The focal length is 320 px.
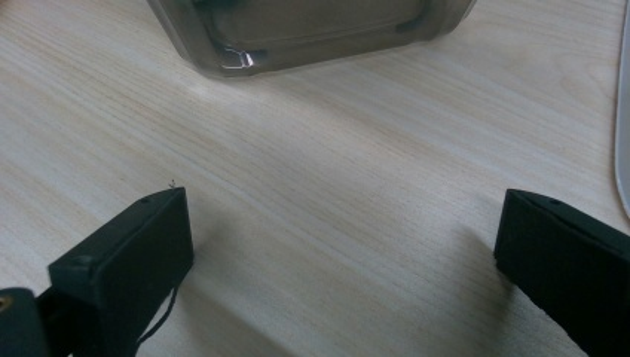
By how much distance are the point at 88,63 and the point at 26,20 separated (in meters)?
0.045

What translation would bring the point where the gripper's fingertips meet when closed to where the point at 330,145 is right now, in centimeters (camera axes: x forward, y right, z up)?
(0.4, -0.3, 1.8)

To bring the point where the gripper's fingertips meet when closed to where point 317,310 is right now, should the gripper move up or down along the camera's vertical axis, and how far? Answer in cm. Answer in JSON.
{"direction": "down", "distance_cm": 3.1}

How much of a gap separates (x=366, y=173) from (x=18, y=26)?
16.8cm

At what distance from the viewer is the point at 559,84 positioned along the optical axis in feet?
0.423

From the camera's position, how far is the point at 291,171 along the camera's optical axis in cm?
11.1

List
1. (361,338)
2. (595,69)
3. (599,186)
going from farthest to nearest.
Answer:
(595,69)
(599,186)
(361,338)

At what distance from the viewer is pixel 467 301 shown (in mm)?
92

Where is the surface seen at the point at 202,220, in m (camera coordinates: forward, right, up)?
(0.104, -0.036, -0.014)

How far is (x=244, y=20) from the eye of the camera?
0.132m

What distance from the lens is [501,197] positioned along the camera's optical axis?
10.7 centimetres

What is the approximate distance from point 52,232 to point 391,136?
0.384 ft

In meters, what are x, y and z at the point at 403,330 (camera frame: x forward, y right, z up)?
(0.089, 0.025, -0.042)

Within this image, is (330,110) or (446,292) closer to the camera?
(446,292)

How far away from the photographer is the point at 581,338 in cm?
6.3

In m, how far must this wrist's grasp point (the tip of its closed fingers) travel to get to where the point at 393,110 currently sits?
0.040

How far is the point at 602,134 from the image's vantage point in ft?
0.387

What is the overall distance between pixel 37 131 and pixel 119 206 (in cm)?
4.8

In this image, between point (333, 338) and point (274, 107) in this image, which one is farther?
point (274, 107)

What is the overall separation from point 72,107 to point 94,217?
0.050 metres

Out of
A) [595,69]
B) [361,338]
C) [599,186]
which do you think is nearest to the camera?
[361,338]

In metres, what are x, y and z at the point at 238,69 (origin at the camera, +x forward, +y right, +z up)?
(0.128, -0.030, 0.043)

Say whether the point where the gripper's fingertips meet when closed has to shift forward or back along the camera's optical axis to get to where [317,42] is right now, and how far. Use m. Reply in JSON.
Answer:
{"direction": "forward", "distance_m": 0.024}

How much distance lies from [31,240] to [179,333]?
0.189 feet

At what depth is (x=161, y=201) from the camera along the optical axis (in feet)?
0.243

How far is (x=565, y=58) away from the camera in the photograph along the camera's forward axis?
5.32 inches

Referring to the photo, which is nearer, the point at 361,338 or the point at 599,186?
the point at 361,338
